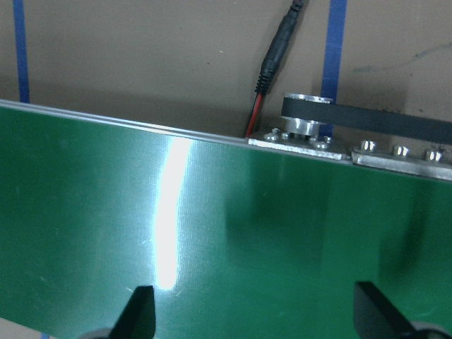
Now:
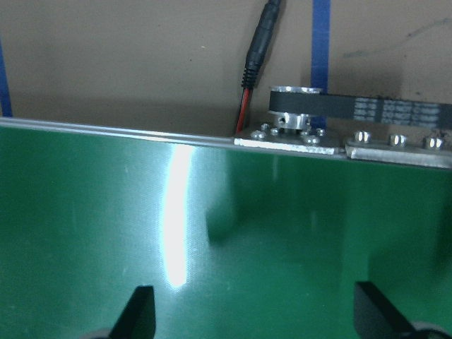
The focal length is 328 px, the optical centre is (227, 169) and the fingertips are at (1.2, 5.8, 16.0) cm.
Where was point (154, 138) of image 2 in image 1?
[167, 132]
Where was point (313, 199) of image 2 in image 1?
[318, 199]
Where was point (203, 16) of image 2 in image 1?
[224, 23]
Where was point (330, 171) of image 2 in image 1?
[336, 175]
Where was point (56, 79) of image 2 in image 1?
[76, 71]
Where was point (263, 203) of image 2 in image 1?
[269, 201]
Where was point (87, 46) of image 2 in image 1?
[109, 42]
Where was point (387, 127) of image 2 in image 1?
[390, 139]
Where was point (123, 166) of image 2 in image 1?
[132, 157]
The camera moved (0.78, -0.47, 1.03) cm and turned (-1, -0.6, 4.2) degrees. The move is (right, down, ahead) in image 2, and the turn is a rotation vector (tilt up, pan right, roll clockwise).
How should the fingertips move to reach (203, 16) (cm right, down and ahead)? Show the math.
Match in image 1: (224, 23)
Lens distortion: small
With the camera's turn undone = (224, 23) rotated by (1, 0.6, -4.2) degrees = (216, 17)
Parallax in x = 216 - 203 = 13 px
Pixels from centre = 216 - 227 = -11 px
Depth = (focal length * move right - pixels from centre * move ahead) / parallax = (328 * 0.78 - (-11) * 1.03) / 13 = (255.84 - (-11.33)) / 13 = 267.17 / 13 = 20.6 cm
Right of the camera = (x - centre x) * depth / focal length = (203 - 227) * 20.6 / 328 = -1.5 cm
Down from the camera = (y - centre y) * depth / focal length = (16 - 169) * 20.6 / 328 = -9.6 cm
Offset = (right, down, depth) - fingertips = (-1.5, -9.6, 20.6) - (1.2, 5.8, 16.0) = (-2.7, -15.4, 4.6) cm
Between the fingers? no
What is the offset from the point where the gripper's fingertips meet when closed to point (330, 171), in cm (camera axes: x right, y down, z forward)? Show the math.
Match in image 1: (336, 175)
Lens distortion: small
With the camera's turn undone = (336, 175) rotated by (1, 0.6, -4.2) degrees = (340, 161)
Parallax in x = 340 - 330 = 10 px
Pixels from centre = 340 - 227 = 113 px
Depth = (focal length * move right - pixels from centre * move ahead) / parallax = (328 * 0.78 - 113 * 1.03) / 10 = (255.84 - 116.39) / 10 = 139.45 / 10 = 13.9 cm
Right of the camera = (x - centre x) * depth / focal length = (330 - 227) * 13.9 / 328 = 4.4 cm
Down from the camera = (y - centre y) * depth / focal length = (171 - 169) * 13.9 / 328 = 0.1 cm
Offset = (right, down, depth) - fingertips = (4.4, 0.1, 13.9) - (1.2, 5.8, 16.0) = (3.2, -5.7, -2.1) cm
Between the fingers? no
